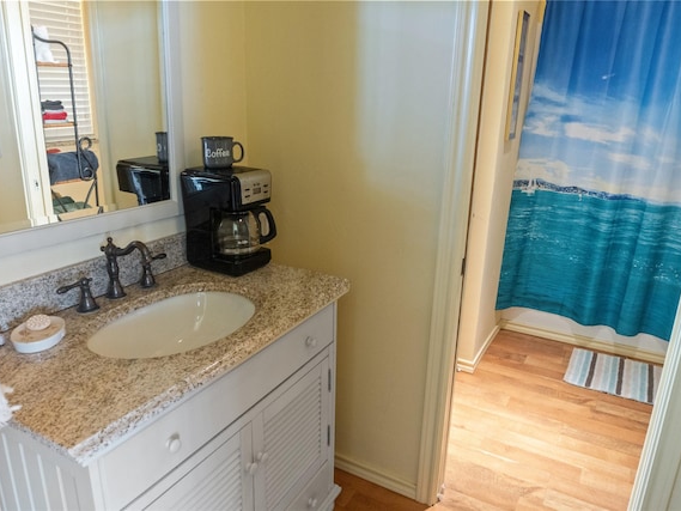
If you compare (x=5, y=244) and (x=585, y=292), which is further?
(x=585, y=292)

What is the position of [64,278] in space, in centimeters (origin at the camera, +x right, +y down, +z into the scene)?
(-71, 6, 131)

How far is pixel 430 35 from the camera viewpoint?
5.00 feet

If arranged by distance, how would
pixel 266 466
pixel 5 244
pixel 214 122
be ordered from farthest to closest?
pixel 214 122
pixel 266 466
pixel 5 244

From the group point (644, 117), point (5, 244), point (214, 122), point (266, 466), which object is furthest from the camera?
point (644, 117)

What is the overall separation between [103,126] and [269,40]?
0.67 metres

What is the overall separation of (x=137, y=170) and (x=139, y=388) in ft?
2.55

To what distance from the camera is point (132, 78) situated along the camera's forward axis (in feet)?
4.84

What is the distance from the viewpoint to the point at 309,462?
5.39 ft

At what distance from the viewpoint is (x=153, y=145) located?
157cm

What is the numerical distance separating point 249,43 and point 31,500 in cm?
151

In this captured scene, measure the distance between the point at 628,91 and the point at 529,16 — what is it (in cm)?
67

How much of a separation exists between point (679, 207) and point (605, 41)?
0.95m

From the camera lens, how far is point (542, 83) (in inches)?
114

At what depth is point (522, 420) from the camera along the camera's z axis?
2499mm

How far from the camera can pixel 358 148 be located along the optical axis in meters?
1.73

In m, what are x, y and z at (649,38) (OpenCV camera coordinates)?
(1.55, -1.09, 2.63)

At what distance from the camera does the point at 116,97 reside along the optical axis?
4.71 feet

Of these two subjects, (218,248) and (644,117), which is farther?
(644,117)

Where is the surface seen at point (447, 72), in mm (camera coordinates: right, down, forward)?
(312, -538, 1524)

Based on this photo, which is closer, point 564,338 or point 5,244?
point 5,244

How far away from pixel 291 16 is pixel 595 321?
2485 millimetres

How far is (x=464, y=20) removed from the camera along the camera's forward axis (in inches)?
57.5
